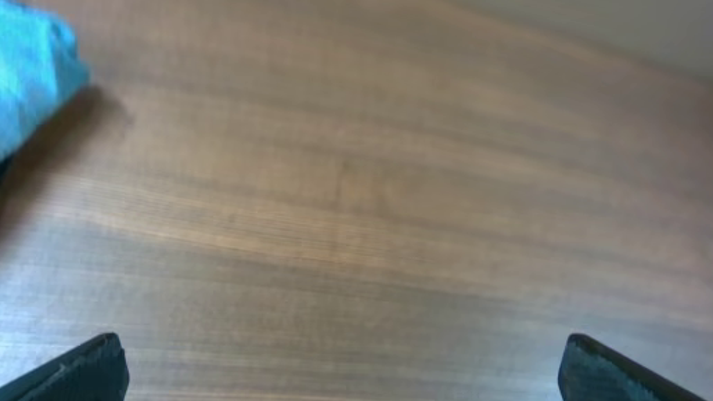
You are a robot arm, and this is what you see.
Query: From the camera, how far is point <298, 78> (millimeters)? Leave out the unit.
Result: 404
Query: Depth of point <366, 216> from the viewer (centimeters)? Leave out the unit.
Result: 34.8
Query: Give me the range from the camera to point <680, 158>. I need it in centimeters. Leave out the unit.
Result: 52.2
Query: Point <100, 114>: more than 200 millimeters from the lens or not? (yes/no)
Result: Yes.
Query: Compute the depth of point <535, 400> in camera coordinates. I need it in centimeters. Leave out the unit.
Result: 31.0
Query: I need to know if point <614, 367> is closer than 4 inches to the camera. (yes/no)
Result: Yes.
